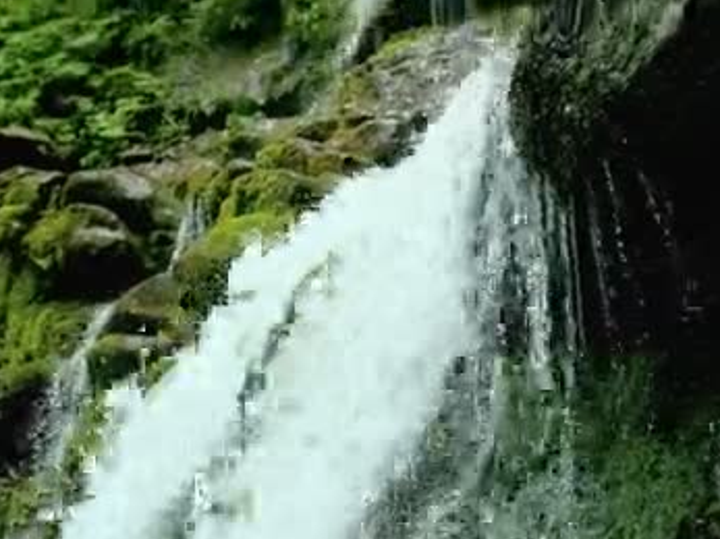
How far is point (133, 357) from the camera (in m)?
4.40
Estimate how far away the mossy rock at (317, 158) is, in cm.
464.8
